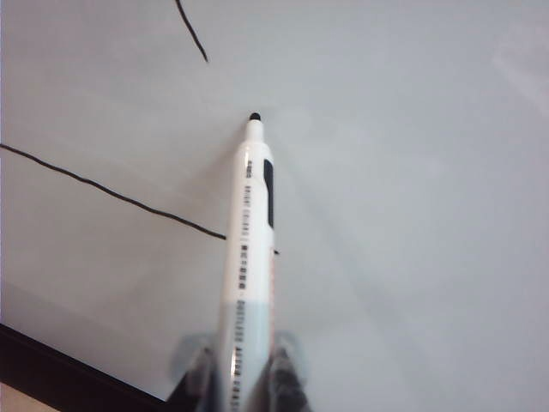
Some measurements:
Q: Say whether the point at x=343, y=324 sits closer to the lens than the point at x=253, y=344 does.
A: Nope.
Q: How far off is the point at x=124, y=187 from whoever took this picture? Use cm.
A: 21 centimetres.
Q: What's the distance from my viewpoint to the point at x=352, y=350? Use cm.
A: 21 centimetres.
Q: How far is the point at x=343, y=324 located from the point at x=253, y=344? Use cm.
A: 13 centimetres.
